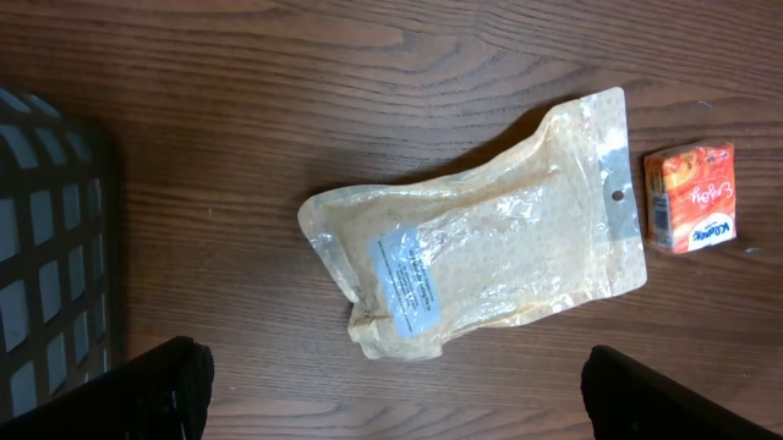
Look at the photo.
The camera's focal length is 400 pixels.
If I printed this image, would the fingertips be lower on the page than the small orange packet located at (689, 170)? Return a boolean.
True
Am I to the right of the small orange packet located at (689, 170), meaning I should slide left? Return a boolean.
False
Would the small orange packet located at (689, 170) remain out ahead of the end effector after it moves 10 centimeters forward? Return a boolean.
True
